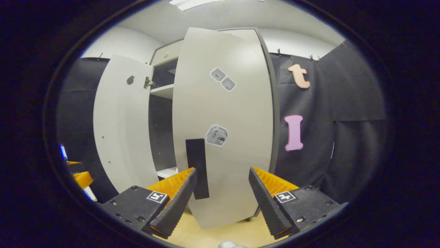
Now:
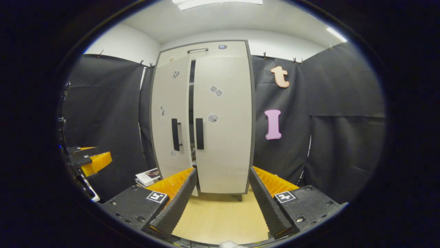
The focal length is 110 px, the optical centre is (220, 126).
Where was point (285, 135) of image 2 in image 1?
[307, 144]
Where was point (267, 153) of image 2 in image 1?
[286, 167]
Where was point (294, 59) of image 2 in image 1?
[310, 56]
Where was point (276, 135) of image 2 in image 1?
[297, 145]
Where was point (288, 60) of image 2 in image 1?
[304, 57]
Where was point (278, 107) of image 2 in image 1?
[300, 112]
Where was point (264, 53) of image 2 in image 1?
[278, 50]
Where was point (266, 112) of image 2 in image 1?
[286, 118]
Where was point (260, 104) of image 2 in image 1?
[280, 108]
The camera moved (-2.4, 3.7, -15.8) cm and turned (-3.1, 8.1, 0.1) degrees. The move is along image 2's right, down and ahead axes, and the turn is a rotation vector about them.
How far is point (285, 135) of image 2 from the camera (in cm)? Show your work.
In image 1: (307, 144)
Lens distortion: too large to triangulate
Estimated depth ≈ 96.9 cm
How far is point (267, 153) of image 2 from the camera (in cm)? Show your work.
In image 1: (286, 167)
Lens distortion: too large to triangulate
Estimated depth ≈ 101.6 cm
